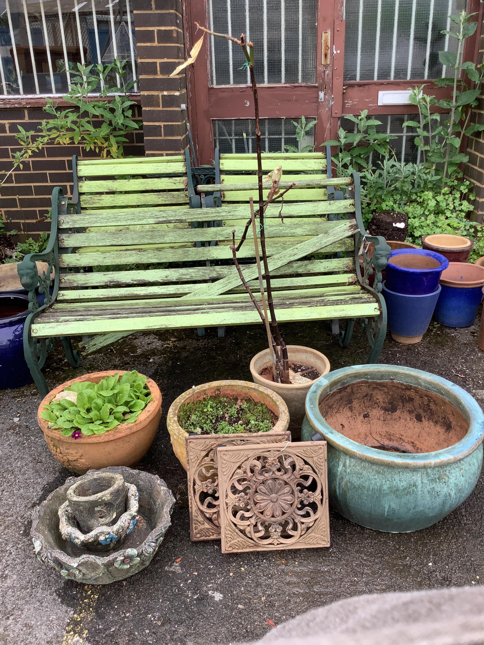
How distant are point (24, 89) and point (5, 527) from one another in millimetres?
4268

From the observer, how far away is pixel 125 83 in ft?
16.4

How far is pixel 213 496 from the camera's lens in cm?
244

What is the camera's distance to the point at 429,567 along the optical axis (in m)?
2.19

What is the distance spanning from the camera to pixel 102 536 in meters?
2.06

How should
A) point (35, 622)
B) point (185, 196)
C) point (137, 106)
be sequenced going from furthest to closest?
point (137, 106)
point (185, 196)
point (35, 622)

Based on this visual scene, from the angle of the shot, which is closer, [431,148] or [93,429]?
[93,429]

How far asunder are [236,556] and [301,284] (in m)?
1.86

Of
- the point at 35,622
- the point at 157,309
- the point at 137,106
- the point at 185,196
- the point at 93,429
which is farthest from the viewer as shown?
the point at 137,106

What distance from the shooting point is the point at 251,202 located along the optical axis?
2.37 metres

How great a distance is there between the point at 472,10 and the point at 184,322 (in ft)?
13.5

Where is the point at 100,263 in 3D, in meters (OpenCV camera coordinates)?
(-0.95, -0.39, 3.53)

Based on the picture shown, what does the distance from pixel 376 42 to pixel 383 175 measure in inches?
48.2

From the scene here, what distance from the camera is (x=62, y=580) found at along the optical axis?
2195 millimetres

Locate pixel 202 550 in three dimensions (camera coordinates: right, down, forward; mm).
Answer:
(-173, 1004, 2312)

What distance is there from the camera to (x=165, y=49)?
4.46 m

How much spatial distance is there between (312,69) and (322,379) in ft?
11.8

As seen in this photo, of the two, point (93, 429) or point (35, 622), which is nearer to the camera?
point (35, 622)

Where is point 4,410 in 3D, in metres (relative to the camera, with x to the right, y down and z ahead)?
(-1.51, 0.56, 3.35)

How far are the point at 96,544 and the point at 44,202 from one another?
13.5 ft

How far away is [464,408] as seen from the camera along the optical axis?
7.77ft

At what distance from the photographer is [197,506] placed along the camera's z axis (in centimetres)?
229

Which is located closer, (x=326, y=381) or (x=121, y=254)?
(x=326, y=381)
